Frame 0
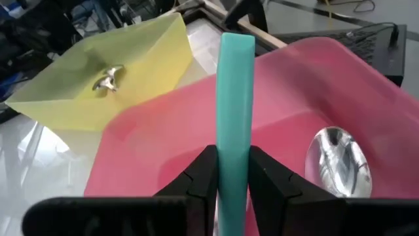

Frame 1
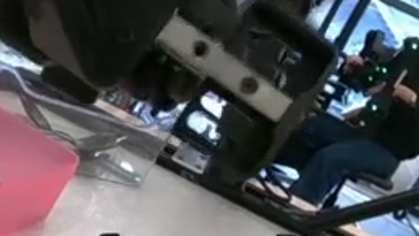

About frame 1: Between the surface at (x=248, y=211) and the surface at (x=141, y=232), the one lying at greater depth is the surface at (x=248, y=211).
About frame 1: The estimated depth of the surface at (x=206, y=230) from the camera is 0.641 m.
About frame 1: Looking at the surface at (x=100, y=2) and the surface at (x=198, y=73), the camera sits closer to the surface at (x=100, y=2).
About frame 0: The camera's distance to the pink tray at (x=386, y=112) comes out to 0.126 m.
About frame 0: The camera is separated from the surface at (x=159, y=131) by 0.203 m.
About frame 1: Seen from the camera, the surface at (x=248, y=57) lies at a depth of 0.190 m.
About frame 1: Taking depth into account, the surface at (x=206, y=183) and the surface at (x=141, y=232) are 0.232 m apart.
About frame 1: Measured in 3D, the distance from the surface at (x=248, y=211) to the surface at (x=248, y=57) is 0.602 m.
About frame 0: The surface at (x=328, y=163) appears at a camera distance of 0.149 m.
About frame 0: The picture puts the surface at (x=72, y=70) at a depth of 0.404 m.
